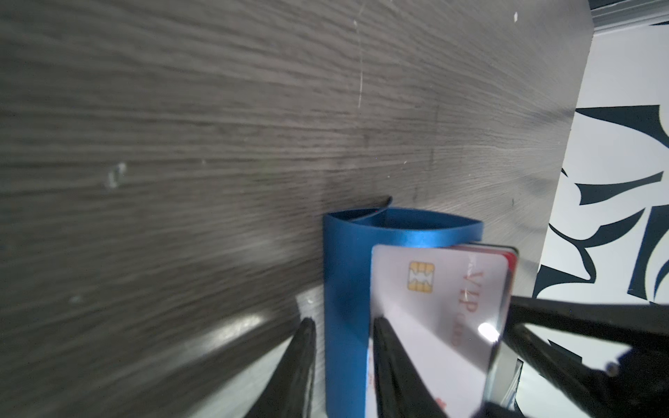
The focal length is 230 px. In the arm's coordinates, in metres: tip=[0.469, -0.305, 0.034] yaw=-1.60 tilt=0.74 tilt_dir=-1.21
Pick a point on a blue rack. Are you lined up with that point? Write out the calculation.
Blue rack: pixel (343, 275)
Going straight down, the gripper lands at: (337, 336)
Offset right in the image ~ 0.002 m
Offset up in the image ~ 0.026 m
Image right, in the arm's axes = (cos(yaw), sin(yaw)) = (cos(-1.60), sin(-1.60)) = (-0.029, -1.000)
Image up, in the arm's axes = (-sin(yaw), cos(yaw)) = (1.000, -0.029)
Move = offset right * image right + offset up * image up = 0.002 * (-0.029, -1.000) + 0.026 * (1.000, -0.029) = (0.026, -0.003) m
Goal = tip + move = (0.469, -0.305) + (0.026, -0.003) = (0.495, -0.308) m
Distance to move = sqrt(0.026**2 + (-0.003)**2) = 0.026 m
Lined up (within 0.02 m)? 0.026 >= 0.02, so no
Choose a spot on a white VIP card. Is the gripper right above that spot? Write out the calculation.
White VIP card: pixel (437, 303)
Going straight down, the gripper lands at: (337, 336)
Offset right in the image ~ 0.021 m
Offset up in the image ~ 0.021 m
Image right, in the arm's axes = (cos(yaw), sin(yaw)) = (cos(-1.60), sin(-1.60)) = (-0.029, -1.000)
Image up, in the arm's axes = (-sin(yaw), cos(yaw)) = (1.000, -0.029)
Move = offset right * image right + offset up * image up = 0.021 * (-0.029, -1.000) + 0.021 * (1.000, -0.029) = (0.020, -0.022) m
Goal = tip + move = (0.469, -0.305) + (0.020, -0.022) = (0.489, -0.327) m
Distance to move = sqrt(0.020**2 + (-0.022)**2) = 0.030 m
Lined up (within 0.02 m)? 0.030 >= 0.02, so no
